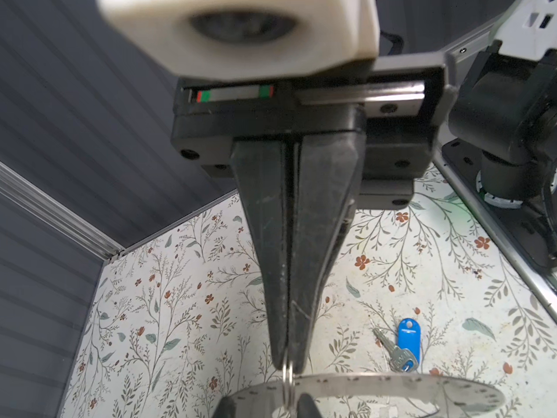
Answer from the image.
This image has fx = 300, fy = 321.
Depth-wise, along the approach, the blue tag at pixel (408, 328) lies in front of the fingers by 17.2 cm.
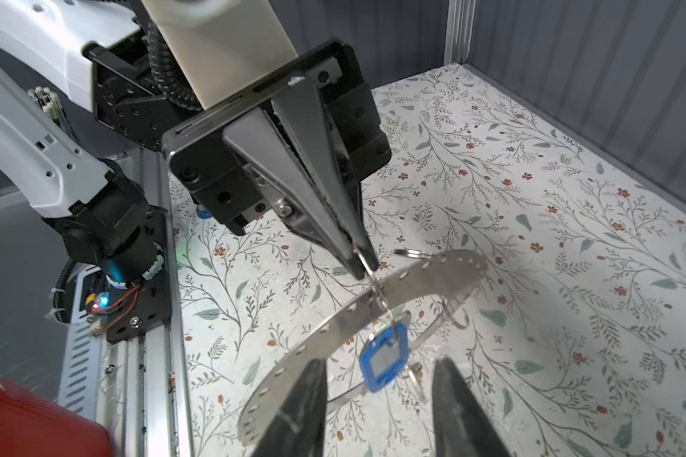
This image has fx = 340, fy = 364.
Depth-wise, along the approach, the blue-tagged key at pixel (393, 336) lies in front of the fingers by 2.3 cm.
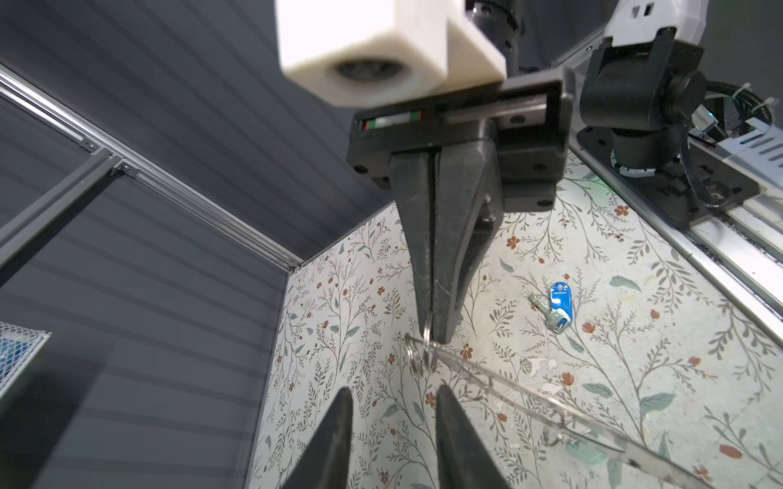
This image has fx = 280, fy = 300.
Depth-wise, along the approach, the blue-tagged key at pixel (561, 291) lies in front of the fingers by 20.0 cm.
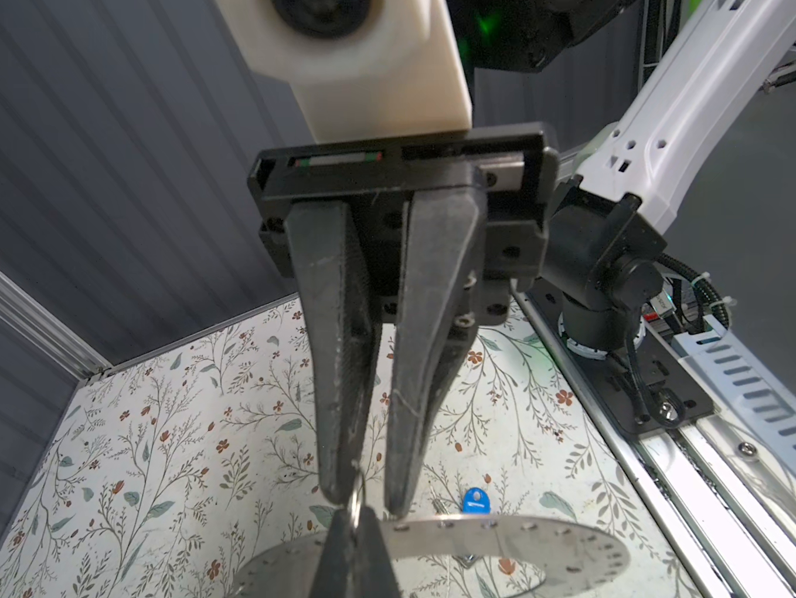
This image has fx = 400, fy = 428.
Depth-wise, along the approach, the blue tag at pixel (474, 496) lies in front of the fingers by 16.2 cm.
